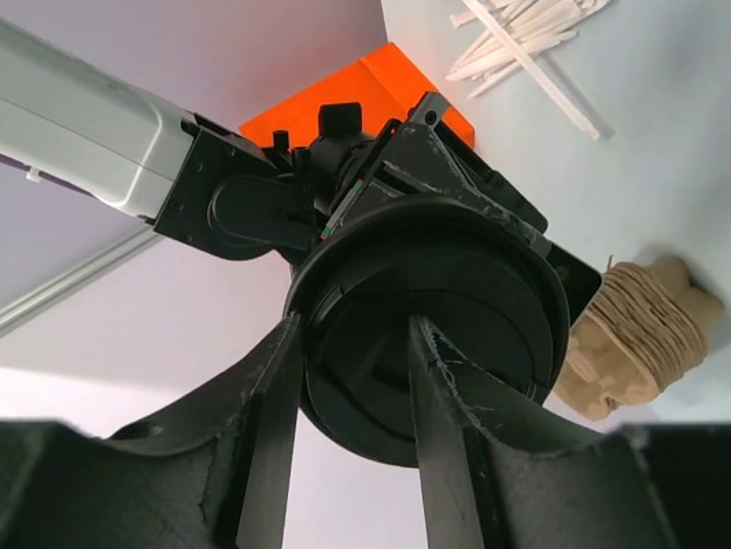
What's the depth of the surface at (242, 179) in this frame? Approx. 26.4 cm.
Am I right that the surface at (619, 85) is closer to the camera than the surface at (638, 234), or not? Yes.
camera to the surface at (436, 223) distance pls Approx. 15.0 cm.
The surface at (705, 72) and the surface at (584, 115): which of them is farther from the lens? The surface at (584, 115).
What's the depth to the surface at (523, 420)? Approx. 8.0 cm.
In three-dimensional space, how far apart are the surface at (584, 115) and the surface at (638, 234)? Approx. 12.3 cm.
